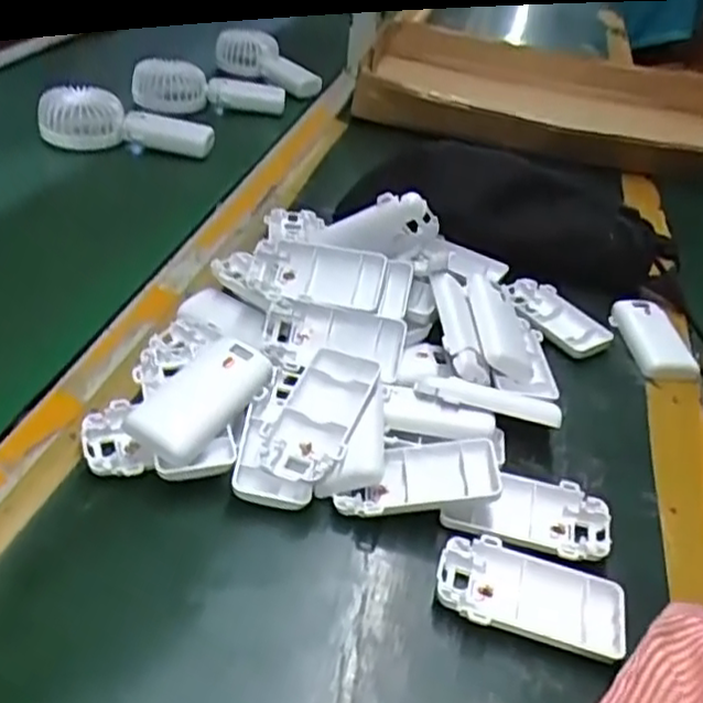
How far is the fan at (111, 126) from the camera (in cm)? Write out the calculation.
Endpoints: (37, 118), (213, 129)
Physical size ≈ 19.5 cm
Size in pixels = sqrt((213 - 37)^2 + (129 - 118)^2) = 176 px
Focal length ≈ 730 px
Depth = focal length * physical size / size in pixels = 730 * 19.5 / 176 = 80.9 cm
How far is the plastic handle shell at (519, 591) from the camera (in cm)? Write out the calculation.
Endpoints: (437, 566), (625, 622)
Physical size ≈ 10.0 cm
Size in pixels = sqrt((625 - 437)^2 + (622 - 566)^2) = 196 px
Depth = focal length * physical size / size in pixels = 730 * 10.0 / 196 = 37.2 cm
